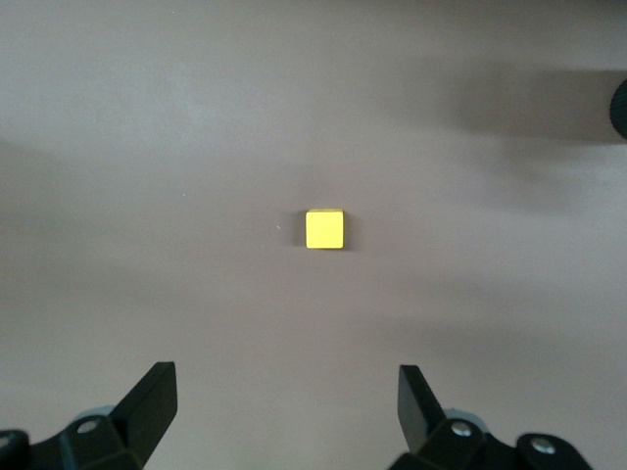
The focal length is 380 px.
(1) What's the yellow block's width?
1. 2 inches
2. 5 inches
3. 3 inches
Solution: 1.
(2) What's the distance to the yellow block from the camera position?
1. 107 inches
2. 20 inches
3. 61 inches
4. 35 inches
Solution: 2.
